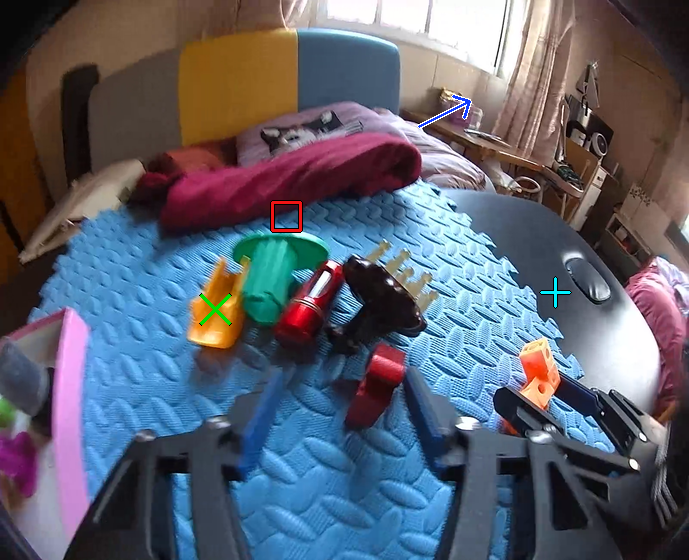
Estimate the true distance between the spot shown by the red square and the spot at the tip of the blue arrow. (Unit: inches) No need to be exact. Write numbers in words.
fifty-eight inches
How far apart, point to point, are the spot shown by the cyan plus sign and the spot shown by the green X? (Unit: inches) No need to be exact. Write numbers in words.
fifteen inches
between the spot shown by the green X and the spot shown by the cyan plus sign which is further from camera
the spot shown by the cyan plus sign
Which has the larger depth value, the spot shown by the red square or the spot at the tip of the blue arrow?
the spot at the tip of the blue arrow
